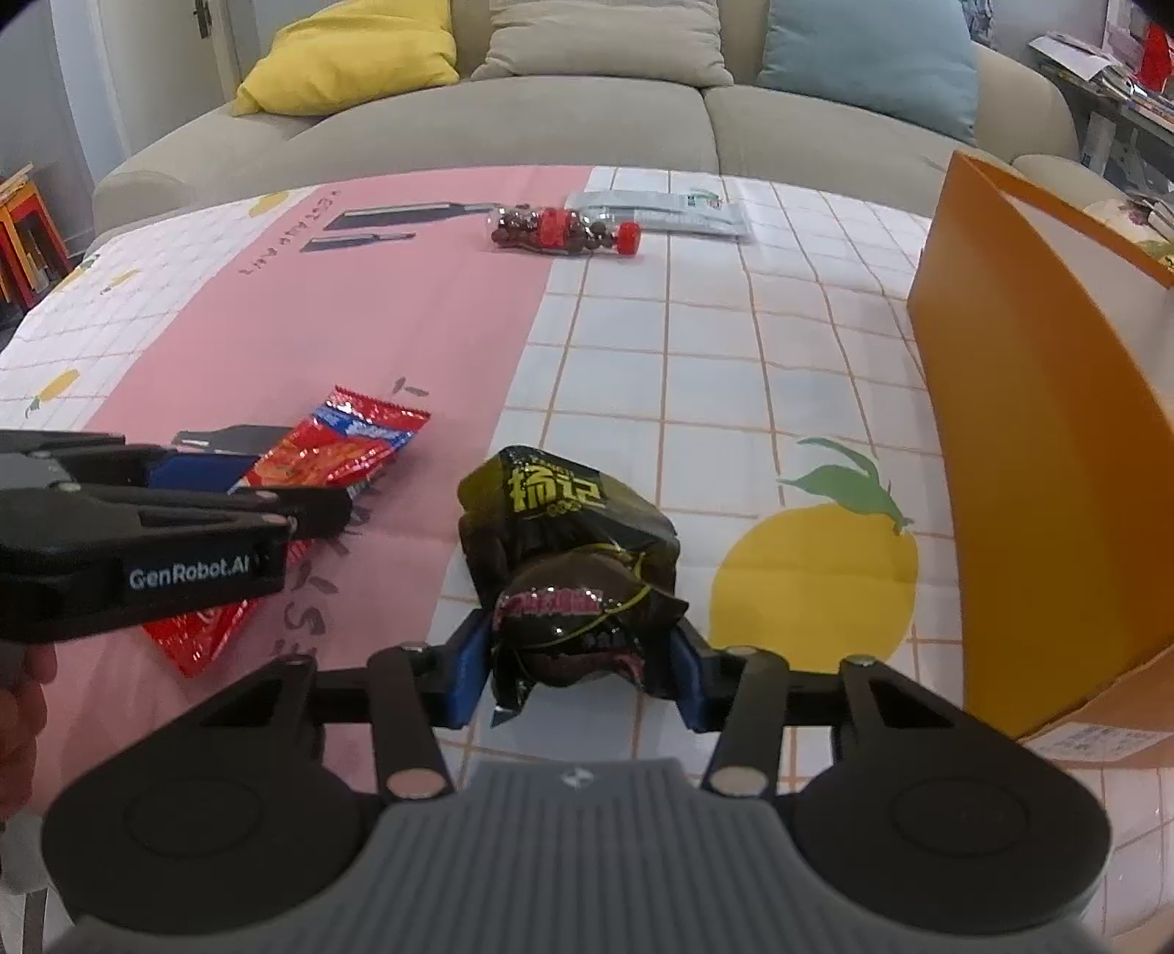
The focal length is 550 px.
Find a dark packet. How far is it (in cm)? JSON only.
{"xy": [572, 561], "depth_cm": 12.4}
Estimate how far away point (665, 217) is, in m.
0.35
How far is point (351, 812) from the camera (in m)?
0.05
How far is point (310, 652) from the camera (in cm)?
16.4
